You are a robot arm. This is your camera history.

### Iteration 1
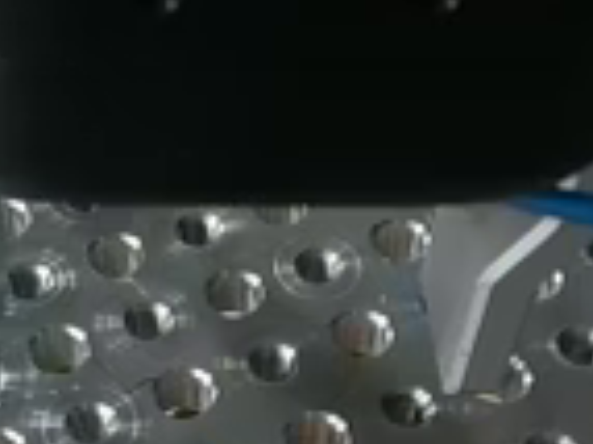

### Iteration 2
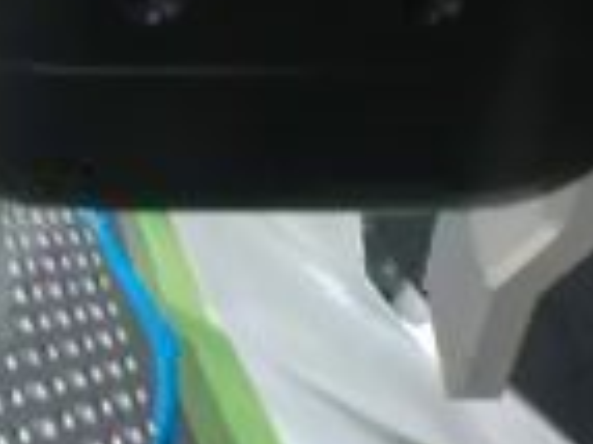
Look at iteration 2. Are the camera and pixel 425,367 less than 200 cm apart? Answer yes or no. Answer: yes
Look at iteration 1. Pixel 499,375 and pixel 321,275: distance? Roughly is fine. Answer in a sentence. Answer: I'd say 3 cm.

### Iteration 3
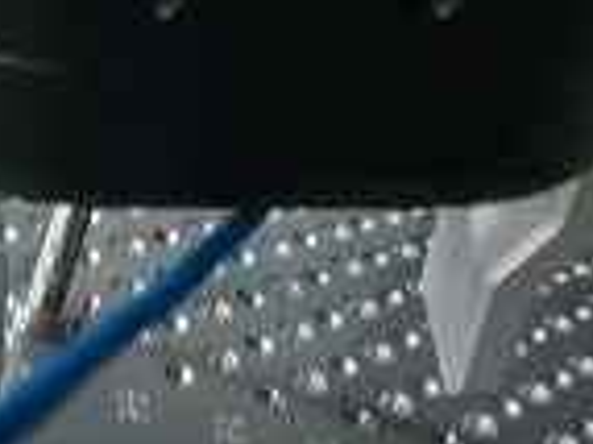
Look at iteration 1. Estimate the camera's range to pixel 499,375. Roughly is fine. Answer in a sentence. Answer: It's about 18 cm away.
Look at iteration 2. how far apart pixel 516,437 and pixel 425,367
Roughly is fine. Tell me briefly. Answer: About 7 cm, straight-line.
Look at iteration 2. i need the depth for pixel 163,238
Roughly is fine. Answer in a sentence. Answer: It's 62 cm away.
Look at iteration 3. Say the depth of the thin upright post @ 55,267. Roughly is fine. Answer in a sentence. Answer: It's roughly 25 cm from the lens.
